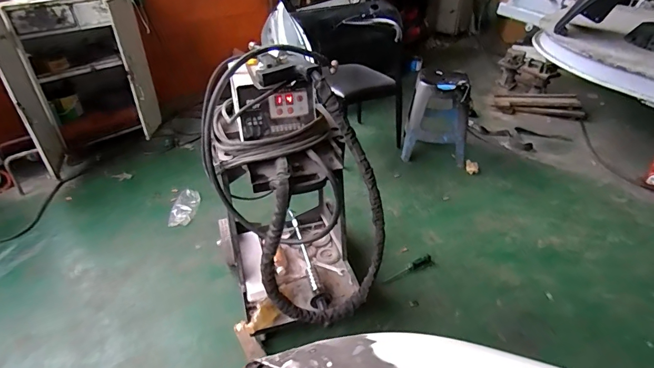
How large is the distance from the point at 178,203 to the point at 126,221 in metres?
0.267

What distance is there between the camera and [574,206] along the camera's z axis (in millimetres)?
2071

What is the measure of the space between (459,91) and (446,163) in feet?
1.396

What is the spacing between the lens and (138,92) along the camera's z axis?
7.616 ft

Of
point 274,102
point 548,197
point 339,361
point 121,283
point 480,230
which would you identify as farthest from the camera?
point 548,197

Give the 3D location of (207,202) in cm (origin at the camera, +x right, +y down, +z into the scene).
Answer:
(-62.5, 9.8, 203.1)

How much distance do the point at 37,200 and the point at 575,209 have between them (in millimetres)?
2891

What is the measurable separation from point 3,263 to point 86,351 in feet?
2.384

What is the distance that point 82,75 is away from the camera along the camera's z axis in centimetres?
230.1

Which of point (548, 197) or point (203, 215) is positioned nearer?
point (203, 215)

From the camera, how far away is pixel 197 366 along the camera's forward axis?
1.283m

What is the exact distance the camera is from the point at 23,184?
227.8cm

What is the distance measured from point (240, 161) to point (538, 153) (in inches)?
87.34

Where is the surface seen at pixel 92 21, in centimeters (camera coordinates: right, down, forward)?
(-135.6, -93.8, 225.4)

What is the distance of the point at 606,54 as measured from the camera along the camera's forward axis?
224.1 centimetres

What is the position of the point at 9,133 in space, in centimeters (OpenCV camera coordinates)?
(-176.4, -28.3, 216.3)

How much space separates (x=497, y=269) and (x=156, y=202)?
5.634 feet

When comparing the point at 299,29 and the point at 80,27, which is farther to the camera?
the point at 299,29

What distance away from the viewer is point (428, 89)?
223.0cm

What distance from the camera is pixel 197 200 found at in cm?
205.0

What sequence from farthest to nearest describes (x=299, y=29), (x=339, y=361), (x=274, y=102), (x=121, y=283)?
(x=299, y=29)
(x=121, y=283)
(x=274, y=102)
(x=339, y=361)

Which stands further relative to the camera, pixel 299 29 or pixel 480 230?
pixel 299 29

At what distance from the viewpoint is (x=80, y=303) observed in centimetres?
152.6
